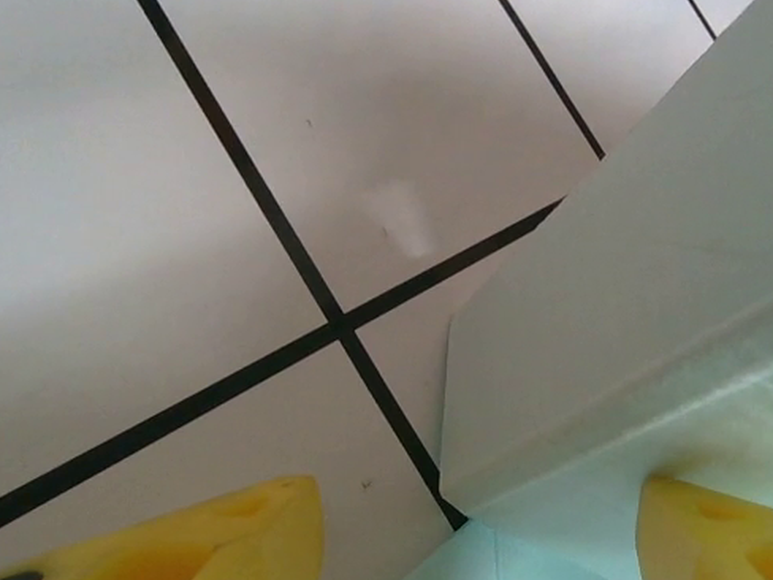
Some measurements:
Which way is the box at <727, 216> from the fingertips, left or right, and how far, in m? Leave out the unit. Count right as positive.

+0.028

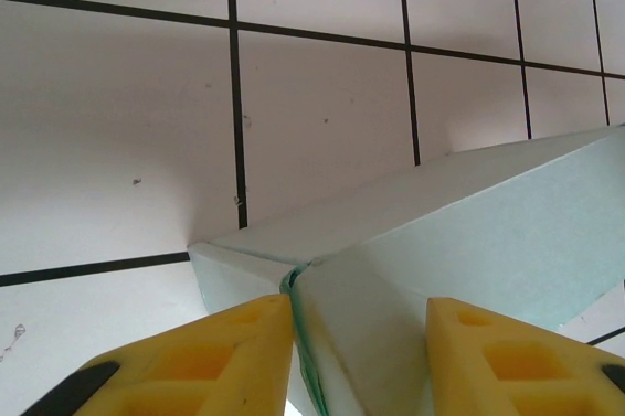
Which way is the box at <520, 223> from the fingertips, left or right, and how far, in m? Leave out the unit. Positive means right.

+0.046

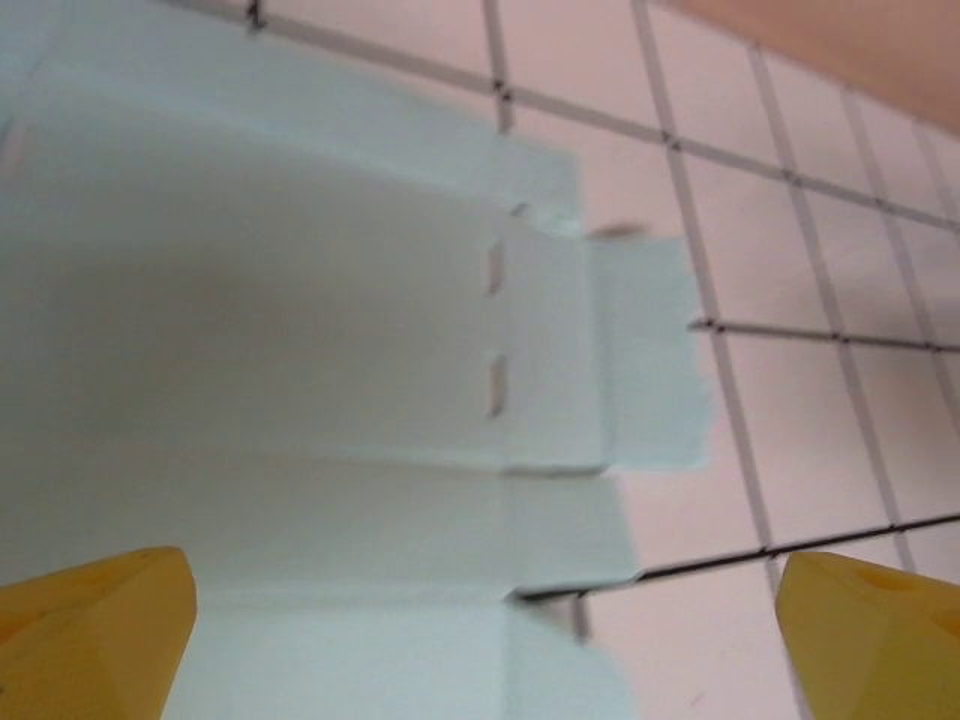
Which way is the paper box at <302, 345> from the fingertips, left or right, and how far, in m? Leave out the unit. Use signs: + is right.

-0.054

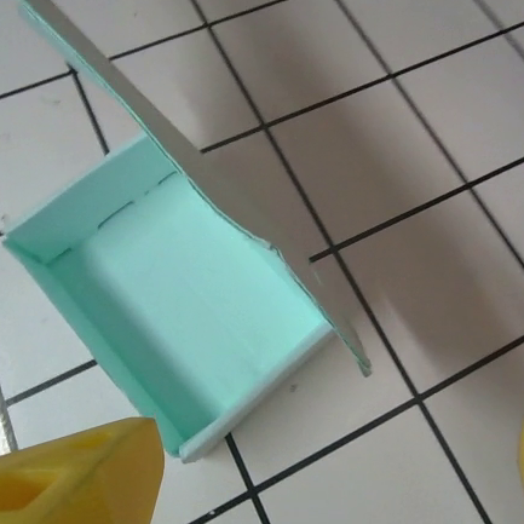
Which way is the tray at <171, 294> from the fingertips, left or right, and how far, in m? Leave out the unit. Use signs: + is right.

-0.094

